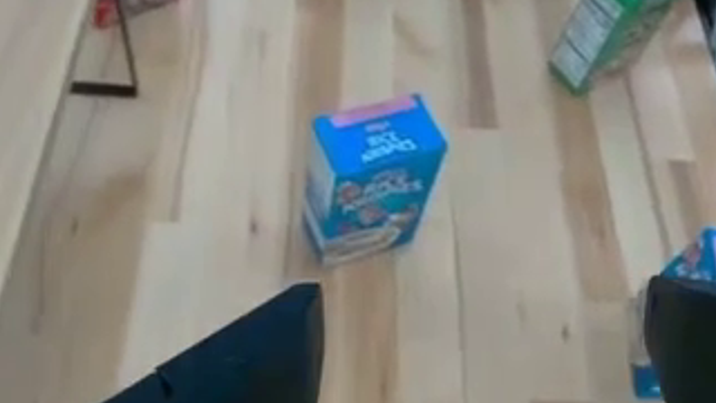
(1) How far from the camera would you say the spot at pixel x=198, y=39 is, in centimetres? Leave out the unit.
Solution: 61.2
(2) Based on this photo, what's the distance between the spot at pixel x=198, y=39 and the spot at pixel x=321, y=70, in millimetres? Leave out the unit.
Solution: 105
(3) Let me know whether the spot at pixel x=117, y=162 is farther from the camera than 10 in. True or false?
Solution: true
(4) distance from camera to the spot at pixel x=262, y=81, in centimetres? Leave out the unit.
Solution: 59.9
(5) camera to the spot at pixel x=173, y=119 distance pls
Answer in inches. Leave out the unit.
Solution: 22.3
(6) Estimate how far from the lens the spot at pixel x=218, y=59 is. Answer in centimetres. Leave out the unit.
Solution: 60.3
